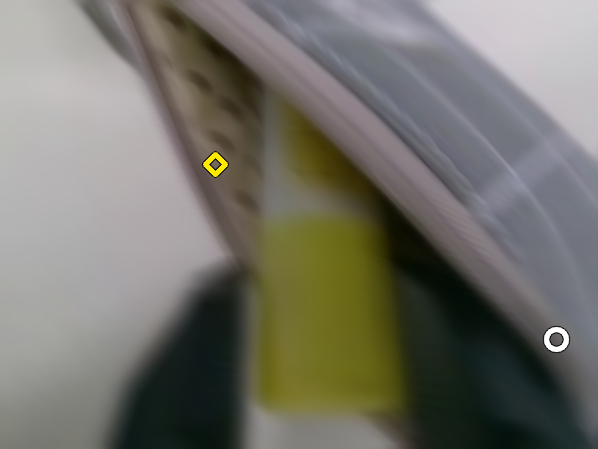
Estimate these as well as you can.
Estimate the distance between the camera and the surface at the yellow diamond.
Around 114 millimeters.
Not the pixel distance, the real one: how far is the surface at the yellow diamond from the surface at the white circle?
Around 77 millimeters.
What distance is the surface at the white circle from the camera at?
Around 67 millimeters.
